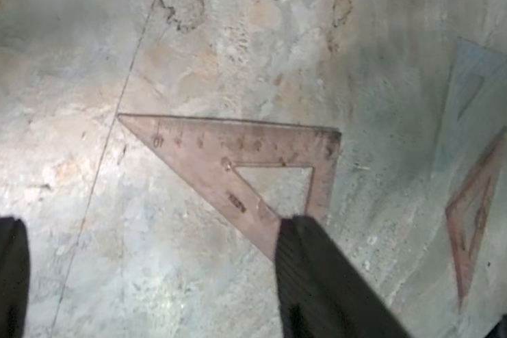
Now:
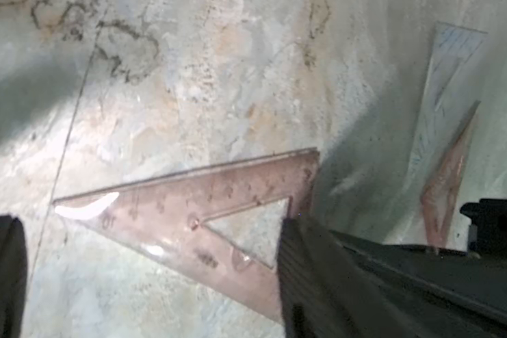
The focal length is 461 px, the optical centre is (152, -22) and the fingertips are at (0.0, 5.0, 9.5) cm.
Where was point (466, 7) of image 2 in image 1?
[489, 29]
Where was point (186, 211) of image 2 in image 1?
[220, 153]
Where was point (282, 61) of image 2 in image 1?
[308, 41]
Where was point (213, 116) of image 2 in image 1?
[246, 76]
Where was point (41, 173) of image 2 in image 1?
[110, 88]
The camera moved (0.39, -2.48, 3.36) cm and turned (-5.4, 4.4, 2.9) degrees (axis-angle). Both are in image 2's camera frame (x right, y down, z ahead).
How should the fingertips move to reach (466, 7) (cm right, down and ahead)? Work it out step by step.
Same point in image 1: (489, 29)
Lens distortion: small, but non-square pixels can throw off triangulation
Depth ~ 27.0 cm
Right of the camera = (x - centre x) * depth / focal length = (466 - 152) * 27.0 / 461 = 18.4 cm
Down from the camera = (y - centre y) * depth / focal length = (7 - (-22)) * 27.0 / 461 = 1.7 cm
Offset = (right, down, depth) - fingertips = (18.4, 1.7, 27.0) - (0.0, 5.0, 9.5) = (18.4, -3.3, 17.5) cm
Between the fingers? no
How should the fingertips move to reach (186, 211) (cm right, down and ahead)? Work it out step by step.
Same point in image 1: (220, 153)
Lens distortion: small
Without the rotation = (220, 153) rotated by (5.4, -4.4, -2.9) degrees = (190, 101)
Parallax in y = 101 - 211 = -110 px
Pixels from centre = 101 - (-22) = 123 px
Depth = (focal length * move down - pixels from centre * move ahead) / parallax = (461 * (-2.48) - 123 * 3.36) / (-110) = (-1143.28 - 413.28) / (-110) = -1556.56 / (-110) = 14.2 cm
Right of the camera ~ 1.0 cm
Down from the camera ~ 6.6 cm
Offset = (right, down, depth) - fingertips = (1.0, 6.6, 14.2) - (0.0, 5.0, 9.5) = (1.0, 1.6, 4.7) cm
Between the fingers? no
